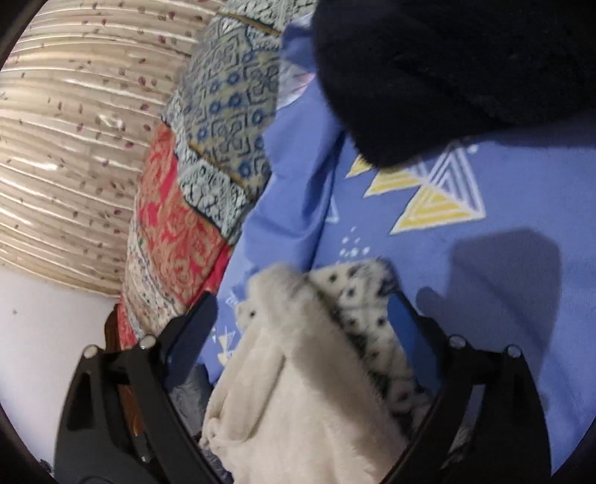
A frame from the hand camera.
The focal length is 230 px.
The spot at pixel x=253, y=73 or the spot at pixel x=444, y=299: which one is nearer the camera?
The spot at pixel x=444, y=299.
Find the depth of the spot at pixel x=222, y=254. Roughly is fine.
382 mm.
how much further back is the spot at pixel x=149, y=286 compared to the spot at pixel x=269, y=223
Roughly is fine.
225 mm.
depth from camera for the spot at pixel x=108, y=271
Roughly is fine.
1029 mm.
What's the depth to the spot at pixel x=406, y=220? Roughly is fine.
161 mm.
